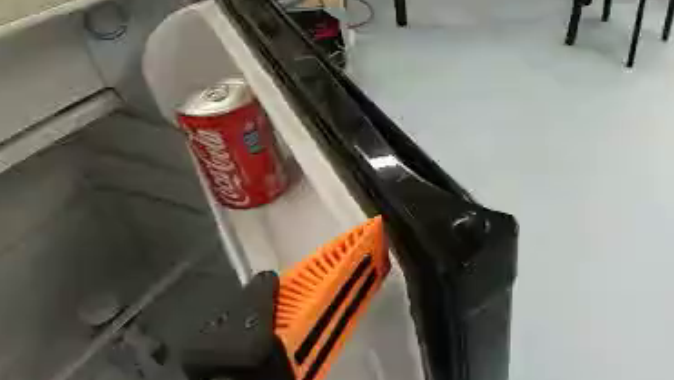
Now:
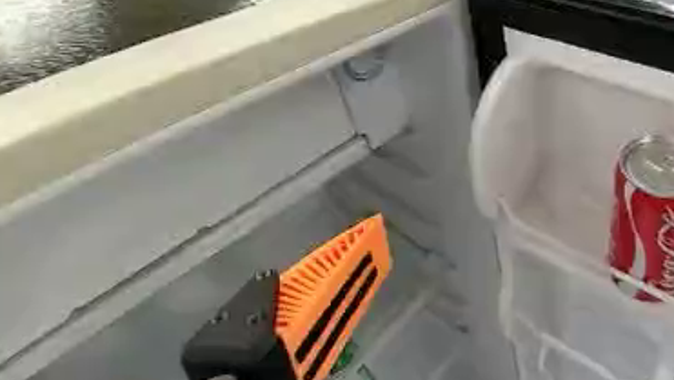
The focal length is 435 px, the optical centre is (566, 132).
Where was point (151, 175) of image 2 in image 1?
out of view
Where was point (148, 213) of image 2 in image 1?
out of view
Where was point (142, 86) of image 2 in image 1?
out of view
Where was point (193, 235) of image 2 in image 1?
out of view
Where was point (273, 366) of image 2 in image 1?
on the gripper
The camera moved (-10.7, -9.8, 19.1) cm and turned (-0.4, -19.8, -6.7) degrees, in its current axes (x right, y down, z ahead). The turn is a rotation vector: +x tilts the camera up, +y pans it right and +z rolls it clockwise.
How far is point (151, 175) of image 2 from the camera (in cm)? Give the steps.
Match in image 1: out of view, so can't triangulate
Estimated depth ≈ 25.8 cm
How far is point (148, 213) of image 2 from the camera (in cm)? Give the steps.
Match in image 1: out of view, so can't triangulate
Estimated depth ≈ 26.5 cm
